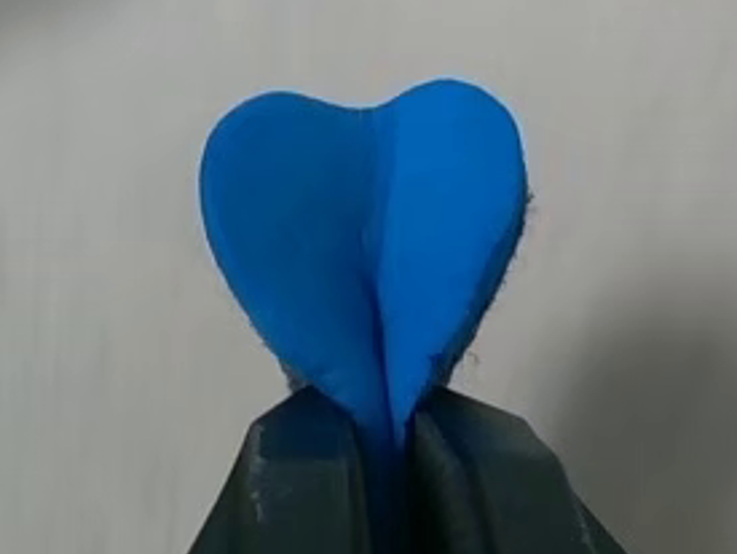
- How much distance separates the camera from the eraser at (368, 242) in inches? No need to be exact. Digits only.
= 4
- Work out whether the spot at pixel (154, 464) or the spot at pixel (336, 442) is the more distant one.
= spot at pixel (154, 464)
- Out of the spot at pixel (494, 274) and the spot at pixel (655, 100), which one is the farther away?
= spot at pixel (655, 100)
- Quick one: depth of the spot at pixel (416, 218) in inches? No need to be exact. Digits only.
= 4
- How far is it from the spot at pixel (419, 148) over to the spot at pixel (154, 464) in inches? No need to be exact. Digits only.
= 3
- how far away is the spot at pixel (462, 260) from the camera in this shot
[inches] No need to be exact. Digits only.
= 4
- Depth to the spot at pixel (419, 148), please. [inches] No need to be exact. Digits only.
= 4
